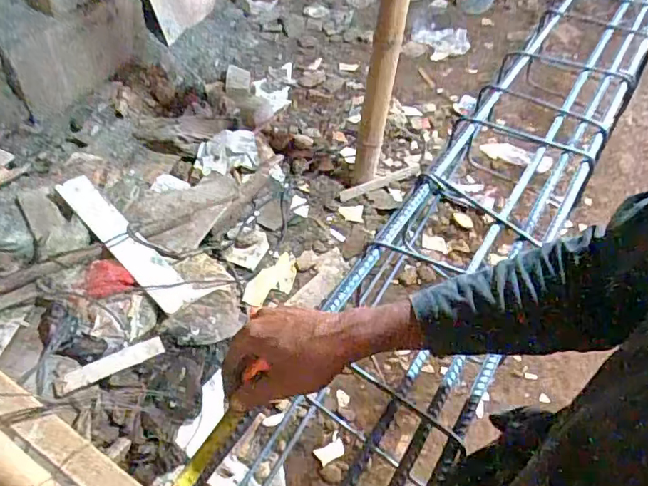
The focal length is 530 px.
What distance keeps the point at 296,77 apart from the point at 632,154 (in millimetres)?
1306

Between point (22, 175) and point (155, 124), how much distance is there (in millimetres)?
490

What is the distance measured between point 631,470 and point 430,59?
2.105 m

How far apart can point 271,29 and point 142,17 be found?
613mm

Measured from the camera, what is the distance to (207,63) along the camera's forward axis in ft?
7.324

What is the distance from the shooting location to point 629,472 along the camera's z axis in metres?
0.395

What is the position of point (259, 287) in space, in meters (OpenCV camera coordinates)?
(-0.197, 0.136, 1.576)

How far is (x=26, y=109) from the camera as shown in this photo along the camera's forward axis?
6.059 feet

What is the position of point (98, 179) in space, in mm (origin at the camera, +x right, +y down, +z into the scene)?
(-745, -206, 1691)

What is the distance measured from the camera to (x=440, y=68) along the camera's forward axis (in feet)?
7.416

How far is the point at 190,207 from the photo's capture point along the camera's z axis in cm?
167.9

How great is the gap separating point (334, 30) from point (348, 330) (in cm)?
227.1

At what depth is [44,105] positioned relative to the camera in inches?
73.63

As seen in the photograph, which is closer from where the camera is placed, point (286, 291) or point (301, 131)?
point (286, 291)

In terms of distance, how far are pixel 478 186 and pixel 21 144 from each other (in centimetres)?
160.7

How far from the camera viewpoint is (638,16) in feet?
3.513

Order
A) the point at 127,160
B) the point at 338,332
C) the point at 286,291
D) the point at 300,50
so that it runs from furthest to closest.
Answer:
1. the point at 300,50
2. the point at 127,160
3. the point at 286,291
4. the point at 338,332

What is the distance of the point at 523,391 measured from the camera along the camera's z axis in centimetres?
53.3

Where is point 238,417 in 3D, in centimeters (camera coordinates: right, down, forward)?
(-8.3, 16.7, 49.4)

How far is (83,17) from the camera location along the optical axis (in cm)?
188.8

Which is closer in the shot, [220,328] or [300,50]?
[220,328]

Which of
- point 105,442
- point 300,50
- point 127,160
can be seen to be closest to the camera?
point 105,442

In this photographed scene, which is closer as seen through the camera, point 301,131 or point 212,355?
point 212,355
